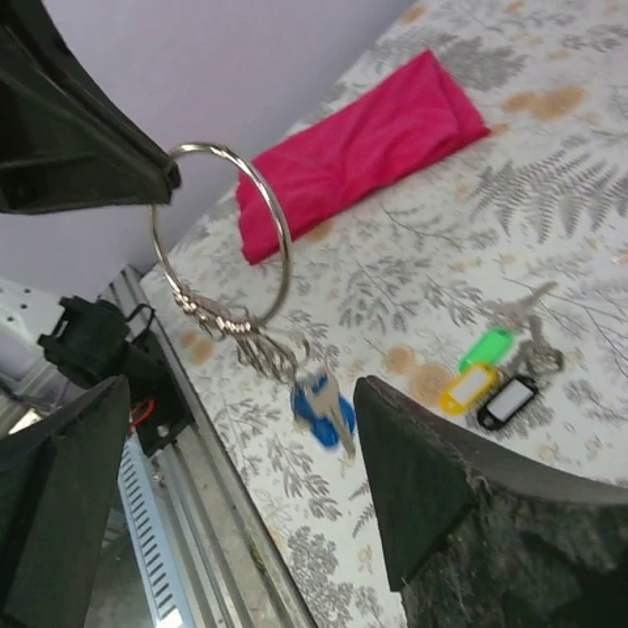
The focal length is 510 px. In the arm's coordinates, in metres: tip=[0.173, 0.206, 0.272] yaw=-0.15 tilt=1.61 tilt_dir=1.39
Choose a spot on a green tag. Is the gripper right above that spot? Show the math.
Green tag: pixel (497, 339)
Where the gripper would land: (515, 591)
Offset right in the picture ≈ 0.047 m, ignoring height (the point only appears left of the landing spot because of the viewpoint)
Offset up in the picture ≈ 0.169 m
Picture right, in the arm's axes = (cos(yaw), sin(yaw)) = (cos(-0.15), sin(-0.15)) = (0.989, -0.149)
Picture up, in the arm's axes = (-sin(yaw), cos(yaw)) = (0.149, 0.989)
Move = offset right * picture right + offset up * picture up = 0.047 * (0.989, -0.149) + 0.169 * (0.149, 0.989) = (0.072, 0.160) m
Target = tip + move = (0.173, 0.206) + (0.072, 0.160) = (0.245, 0.366) m
Length of the move = sqrt(0.072^2 + 0.160^2) = 0.175 m
Lined up (within 0.02 m)? 0.175 >= 0.02, so no
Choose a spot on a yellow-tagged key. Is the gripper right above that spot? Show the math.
Yellow-tagged key: pixel (478, 380)
Where the gripper would land: (515, 591)
Offset right in the picture ≈ 0.023 m, ignoring height (the point only appears left of the landing spot because of the viewpoint)
Offset up in the picture ≈ 0.140 m
Picture right, in the arm's axes = (cos(yaw), sin(yaw)) = (cos(-0.15), sin(-0.15)) = (0.989, -0.149)
Picture up, in the arm's axes = (-sin(yaw), cos(yaw)) = (0.149, 0.989)
Move = offset right * picture right + offset up * picture up = 0.023 * (0.989, -0.149) + 0.140 * (0.149, 0.989) = (0.044, 0.135) m
Target = tip + move = (0.173, 0.206) + (0.044, 0.135) = (0.217, 0.341) m
Length of the move = sqrt(0.044^2 + 0.135^2) = 0.142 m
Lined up (within 0.02 m)? 0.142 >= 0.02, so no
